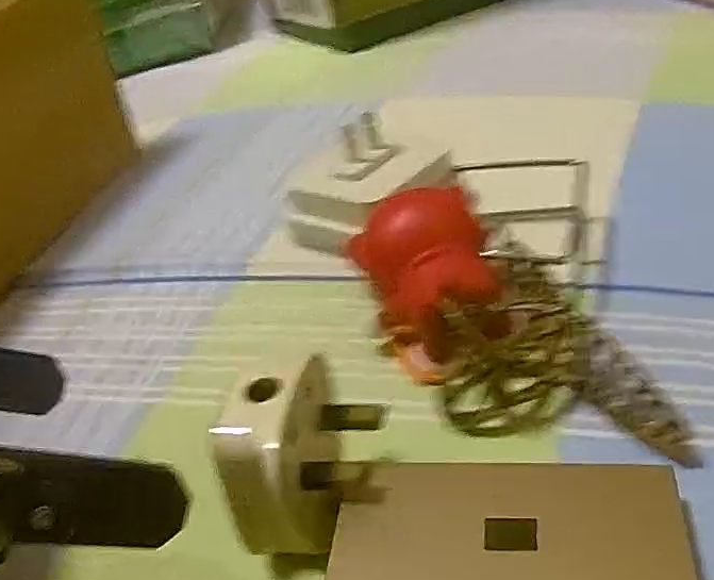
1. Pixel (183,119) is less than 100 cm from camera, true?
Yep
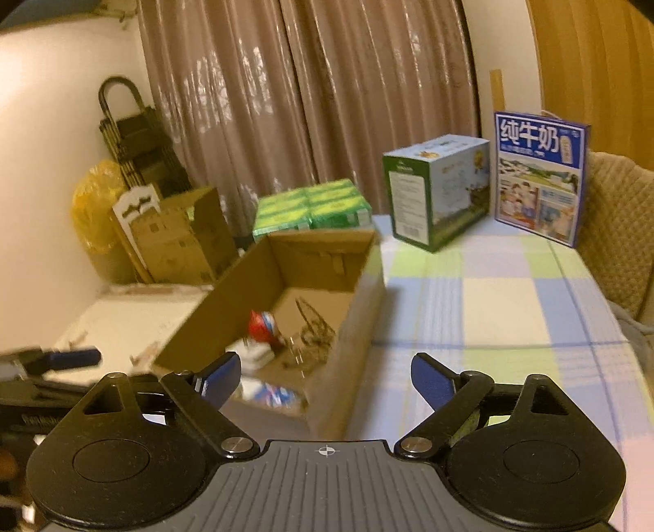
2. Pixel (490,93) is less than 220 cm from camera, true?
Yep
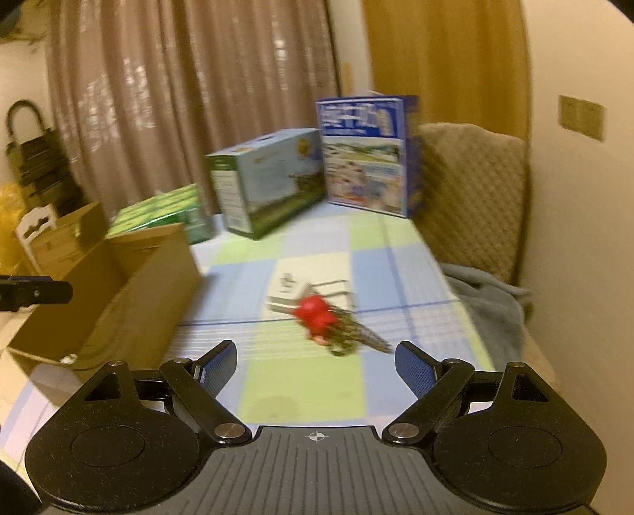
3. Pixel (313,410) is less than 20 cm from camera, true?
Nope
